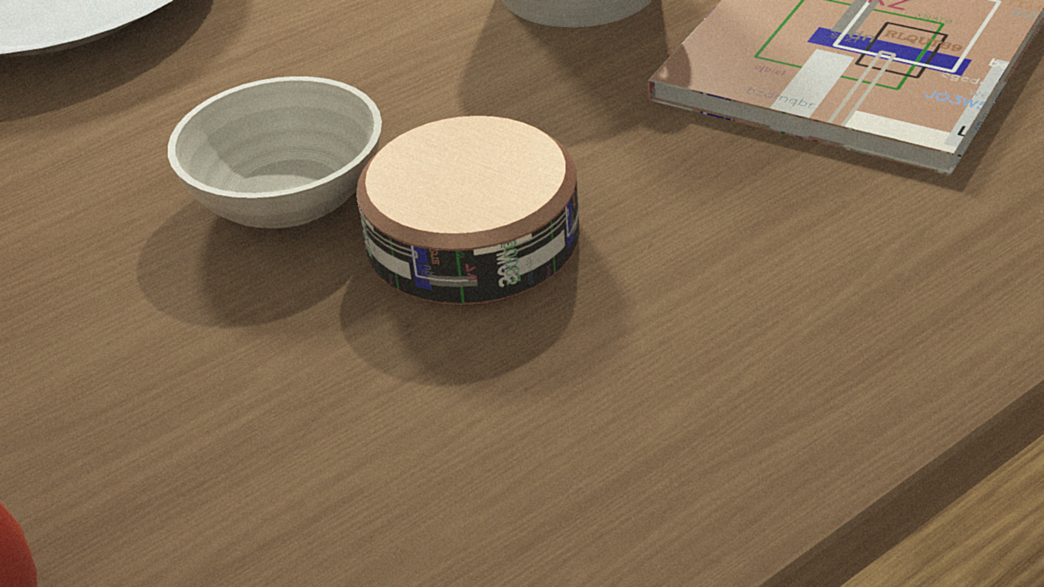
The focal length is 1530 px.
The distance from the camera to the can at <469, 210> is 566 mm.
The direct distance between the surface at <69, 32> and the can at <469, 210> works out to 295 mm.
From the viewpoint of this photo, the bowl at <276, 149> is 656 mm away.
Looking through the camera, the surface at <560, 249> is about 579 mm away.
